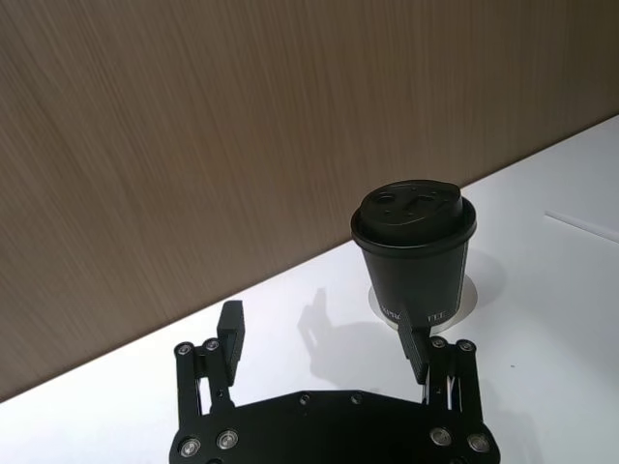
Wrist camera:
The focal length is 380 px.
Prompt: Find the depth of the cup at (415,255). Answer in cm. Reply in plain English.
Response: Around 25.0 cm.

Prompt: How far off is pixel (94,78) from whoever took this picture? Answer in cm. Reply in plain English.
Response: Looks like 28.2 cm.

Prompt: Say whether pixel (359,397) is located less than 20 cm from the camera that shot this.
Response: yep

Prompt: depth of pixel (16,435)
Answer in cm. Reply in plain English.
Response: The depth is 30.2 cm.

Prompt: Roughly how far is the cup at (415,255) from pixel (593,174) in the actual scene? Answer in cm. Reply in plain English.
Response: Just about 36.2 cm.

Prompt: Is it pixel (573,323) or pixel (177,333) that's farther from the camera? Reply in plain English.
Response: Pixel (177,333), by depth.

